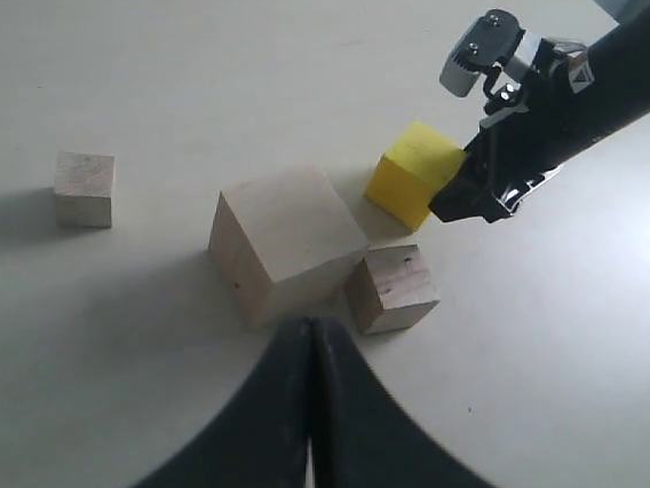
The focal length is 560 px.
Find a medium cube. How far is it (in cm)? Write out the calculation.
Position in the image: (393, 289)
Edges: (348, 303), (430, 275)
Span in the image = √((430 − 348)² + (303 − 275)²) = 87 px
True span ≈ 6.8 cm
Distance = focal length × true span ÷ span in the image = 560 × 6.8 ÷ 87 = 43.8 cm
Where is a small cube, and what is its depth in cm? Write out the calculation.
Position in the image: (86, 189)
Edges: (81, 227), (85, 154)
Span in the image = √((85 − 81)² + (227 − 154)²) = 73 px
True span ≈ 5.5 cm
Distance = focal length × true span ÷ span in the image = 560 × 5.5 ÷ 73 = 42.2 cm
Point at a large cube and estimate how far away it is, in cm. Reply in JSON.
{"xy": [286, 241], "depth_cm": 37.5}
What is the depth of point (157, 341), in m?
0.394
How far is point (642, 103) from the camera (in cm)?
34.0
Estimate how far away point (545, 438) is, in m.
0.430
